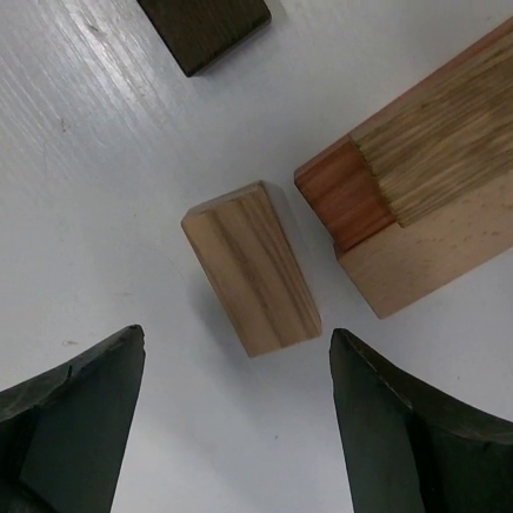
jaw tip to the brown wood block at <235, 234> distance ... 1.3 inches.
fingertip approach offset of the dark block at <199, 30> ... 2.1 inches.
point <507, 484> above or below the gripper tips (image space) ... Below.
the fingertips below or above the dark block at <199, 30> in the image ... Below.
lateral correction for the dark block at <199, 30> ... Left: 0.4 inches.
